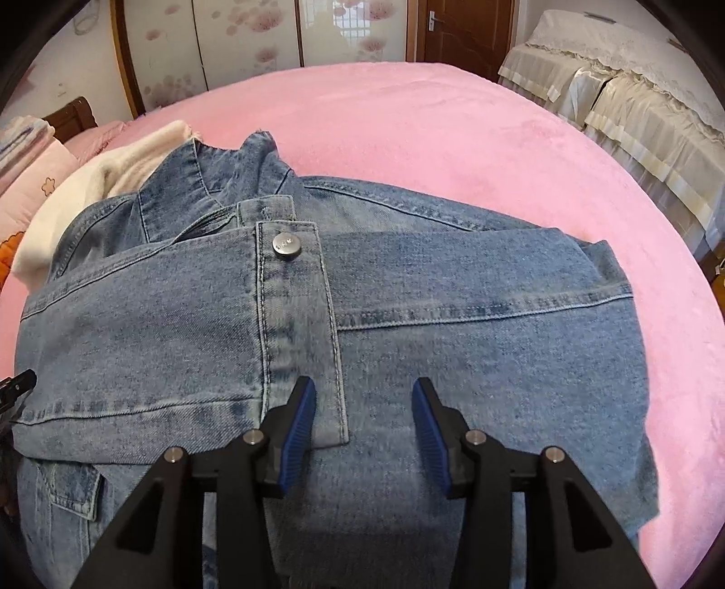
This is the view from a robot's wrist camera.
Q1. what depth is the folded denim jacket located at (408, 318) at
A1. 140 mm

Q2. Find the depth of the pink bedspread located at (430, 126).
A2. 302 mm

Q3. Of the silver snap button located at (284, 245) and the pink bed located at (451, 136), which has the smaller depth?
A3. the silver snap button

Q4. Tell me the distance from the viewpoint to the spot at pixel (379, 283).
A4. 153 mm

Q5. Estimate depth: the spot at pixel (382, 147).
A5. 256 mm

